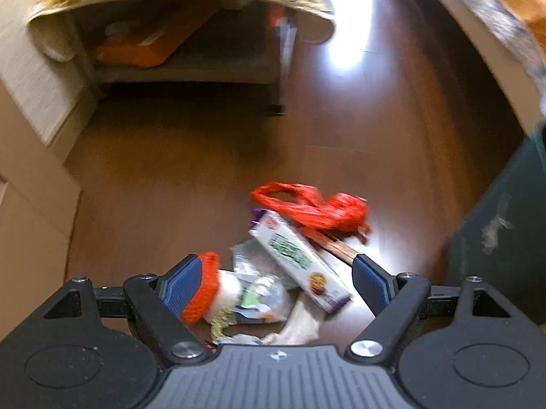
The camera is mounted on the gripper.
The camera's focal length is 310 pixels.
How long is the white snack wrapper? (in millimeters) Leave out the unit.
Answer: 178
Am I right that the white snack wrapper is wider than 100 mm? Reply YES or NO.
Answer: NO.
For the orange plastic bag at pixel (342, 211) and the dark teal trash bin, whose distance to the camera is larger?
Answer: orange plastic bag
distance camera the white snack wrapper
(in millimeters) Leave out the unit.
Answer: 434
